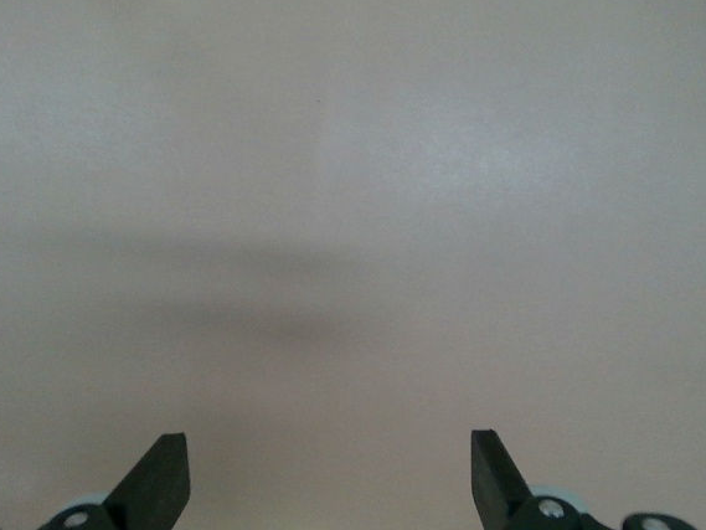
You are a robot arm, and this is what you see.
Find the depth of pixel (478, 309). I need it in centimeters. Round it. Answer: 60 cm.
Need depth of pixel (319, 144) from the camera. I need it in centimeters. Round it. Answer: 59 cm.
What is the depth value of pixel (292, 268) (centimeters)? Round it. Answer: 61 cm.
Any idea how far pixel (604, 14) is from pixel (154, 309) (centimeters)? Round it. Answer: 66 cm.
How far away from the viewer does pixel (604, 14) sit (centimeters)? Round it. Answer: 55 cm.
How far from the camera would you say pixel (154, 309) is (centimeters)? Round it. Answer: 63 cm.
